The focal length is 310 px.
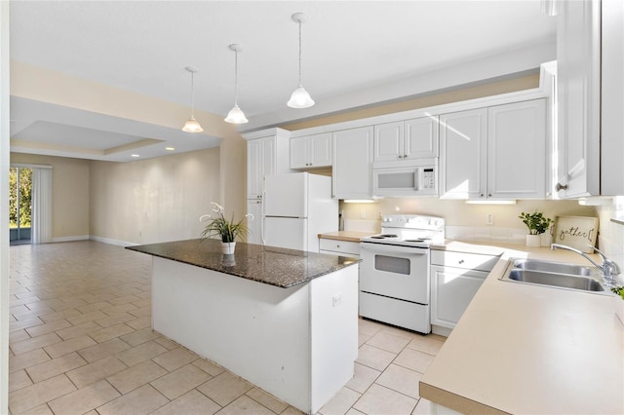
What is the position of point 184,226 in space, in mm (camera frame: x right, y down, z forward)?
(-2958, 442, 7156)

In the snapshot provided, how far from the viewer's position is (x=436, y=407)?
0.80m

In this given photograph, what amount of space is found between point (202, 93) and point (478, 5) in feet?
10.4

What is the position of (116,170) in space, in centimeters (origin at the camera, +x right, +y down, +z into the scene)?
(-587, -110, 924)

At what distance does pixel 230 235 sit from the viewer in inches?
100

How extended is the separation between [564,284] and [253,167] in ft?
12.3

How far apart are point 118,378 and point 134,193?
24.2 ft

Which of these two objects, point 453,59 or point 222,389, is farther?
point 453,59

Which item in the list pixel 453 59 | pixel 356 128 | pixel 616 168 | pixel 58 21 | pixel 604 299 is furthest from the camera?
pixel 356 128

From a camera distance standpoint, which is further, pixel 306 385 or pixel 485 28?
pixel 485 28

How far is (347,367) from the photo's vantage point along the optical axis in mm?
2285

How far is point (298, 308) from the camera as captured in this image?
199 centimetres

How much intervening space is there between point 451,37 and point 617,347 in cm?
260

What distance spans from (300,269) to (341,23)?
1995 mm

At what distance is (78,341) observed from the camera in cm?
293

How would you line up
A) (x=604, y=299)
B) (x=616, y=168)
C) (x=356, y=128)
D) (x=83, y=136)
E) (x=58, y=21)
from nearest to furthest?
1. (x=616, y=168)
2. (x=604, y=299)
3. (x=58, y=21)
4. (x=356, y=128)
5. (x=83, y=136)

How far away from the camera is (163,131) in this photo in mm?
4633

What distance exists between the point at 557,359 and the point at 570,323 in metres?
0.37

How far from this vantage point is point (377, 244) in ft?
10.7

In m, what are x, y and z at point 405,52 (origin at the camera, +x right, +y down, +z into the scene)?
(0.89, -1.49, 2.95)

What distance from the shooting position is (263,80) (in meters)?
3.62

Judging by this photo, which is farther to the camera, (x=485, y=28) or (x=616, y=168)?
(x=485, y=28)

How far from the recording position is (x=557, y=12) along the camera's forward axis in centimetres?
111
